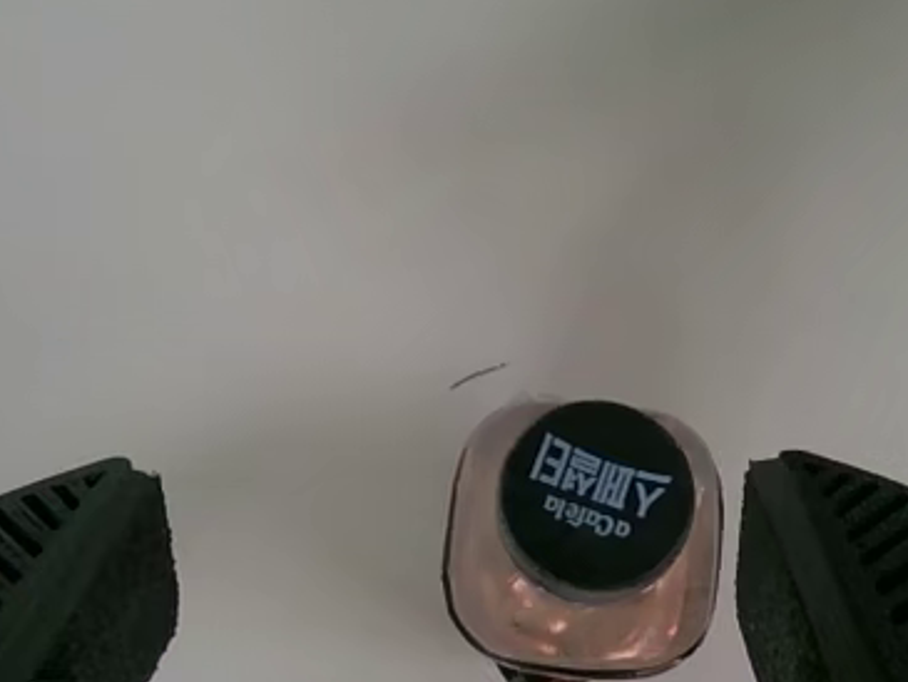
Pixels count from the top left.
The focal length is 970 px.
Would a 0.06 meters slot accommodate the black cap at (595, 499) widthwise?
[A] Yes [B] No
A
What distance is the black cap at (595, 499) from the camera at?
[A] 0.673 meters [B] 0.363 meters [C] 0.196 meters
C
